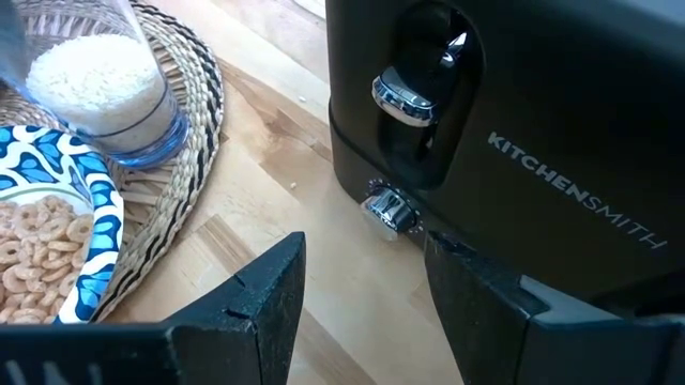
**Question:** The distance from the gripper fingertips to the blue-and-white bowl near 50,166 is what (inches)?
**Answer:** 8.8 inches

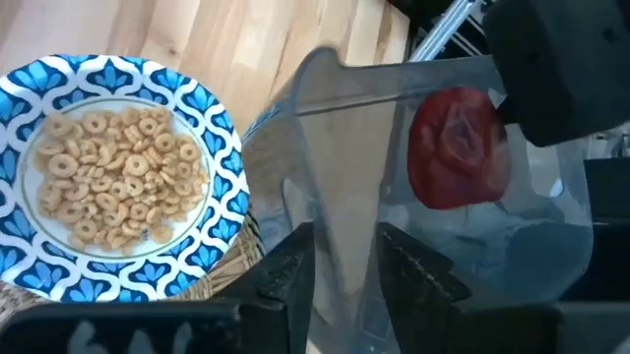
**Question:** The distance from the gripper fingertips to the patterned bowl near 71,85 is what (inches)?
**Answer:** 8.8 inches

